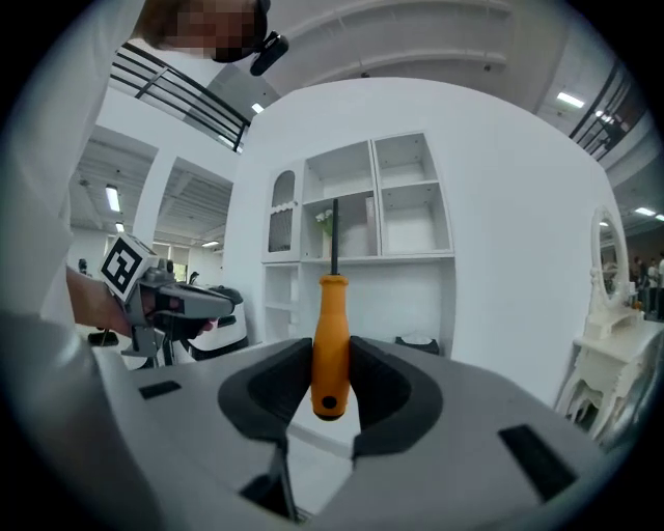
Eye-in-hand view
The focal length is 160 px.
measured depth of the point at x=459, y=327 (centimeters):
59
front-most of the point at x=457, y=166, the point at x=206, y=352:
point at x=457, y=166
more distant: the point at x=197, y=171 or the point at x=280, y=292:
point at x=197, y=171
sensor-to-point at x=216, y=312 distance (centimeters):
18
